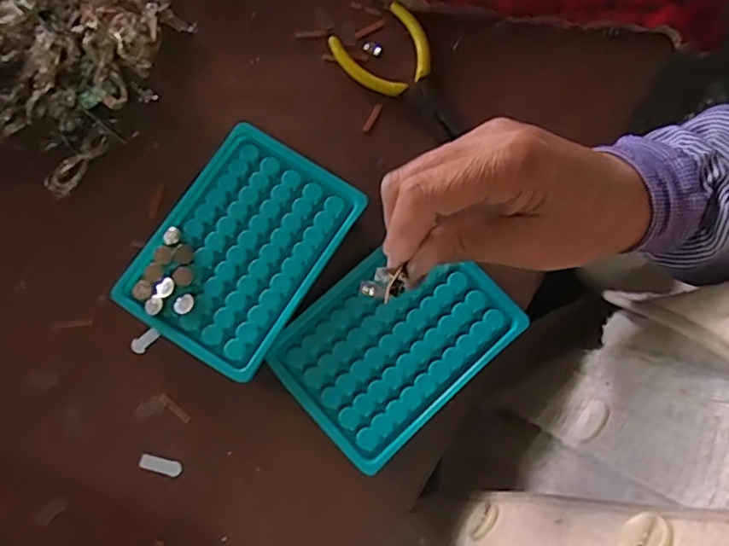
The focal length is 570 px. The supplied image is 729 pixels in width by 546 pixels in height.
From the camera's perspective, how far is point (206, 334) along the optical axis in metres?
0.33

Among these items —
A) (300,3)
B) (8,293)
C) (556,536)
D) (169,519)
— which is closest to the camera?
(556,536)

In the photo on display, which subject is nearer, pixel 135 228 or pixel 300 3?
pixel 135 228

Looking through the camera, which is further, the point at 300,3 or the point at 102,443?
the point at 300,3

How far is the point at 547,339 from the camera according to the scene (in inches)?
17.26

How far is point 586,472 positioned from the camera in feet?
1.00

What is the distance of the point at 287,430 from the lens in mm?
335

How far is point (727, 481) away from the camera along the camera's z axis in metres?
0.23

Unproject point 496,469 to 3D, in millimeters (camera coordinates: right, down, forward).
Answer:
(90, 134, 391)

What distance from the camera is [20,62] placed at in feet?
1.20

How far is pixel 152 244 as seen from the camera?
1.118 ft

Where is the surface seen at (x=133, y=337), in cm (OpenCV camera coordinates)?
(-14.1, 3.9, 34.9)

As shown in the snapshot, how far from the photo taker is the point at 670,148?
0.28 meters

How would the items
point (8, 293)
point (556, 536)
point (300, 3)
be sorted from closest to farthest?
point (556, 536) → point (8, 293) → point (300, 3)

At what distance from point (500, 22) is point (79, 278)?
334 millimetres

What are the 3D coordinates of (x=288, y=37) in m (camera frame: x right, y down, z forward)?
(-0.054, -0.165, 0.402)

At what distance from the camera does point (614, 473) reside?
11.21 inches

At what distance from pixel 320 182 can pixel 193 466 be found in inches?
7.22

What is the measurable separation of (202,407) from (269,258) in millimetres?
96

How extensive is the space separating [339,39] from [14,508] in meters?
0.35

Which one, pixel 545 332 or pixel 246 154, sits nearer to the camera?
pixel 246 154

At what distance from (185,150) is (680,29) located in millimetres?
352

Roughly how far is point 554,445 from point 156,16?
381 millimetres
